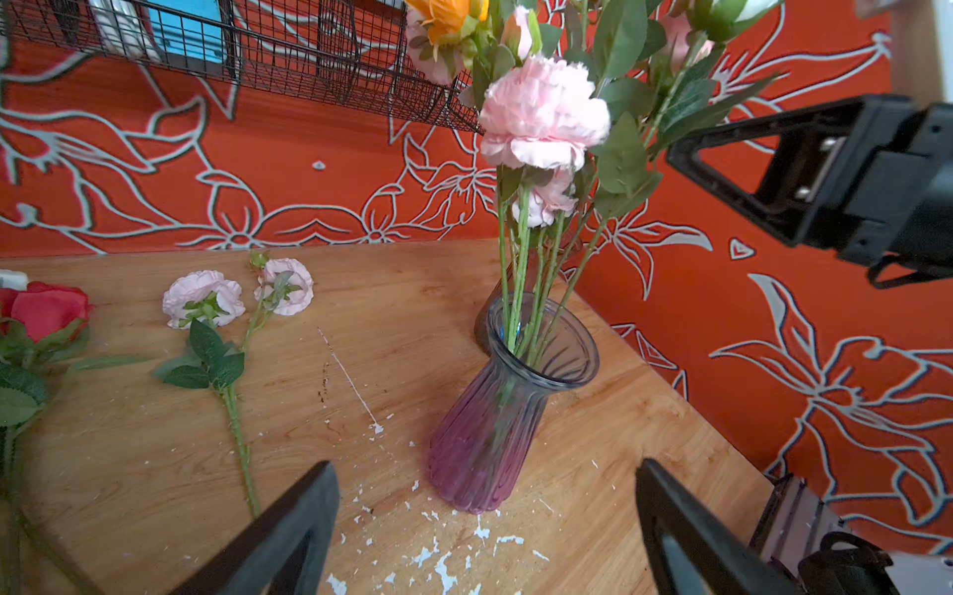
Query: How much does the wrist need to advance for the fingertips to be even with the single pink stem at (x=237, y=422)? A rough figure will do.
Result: Approximately 187 mm.
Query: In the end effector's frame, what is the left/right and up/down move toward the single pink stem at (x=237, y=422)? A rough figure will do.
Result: You'd move 254 mm left and 184 mm down.
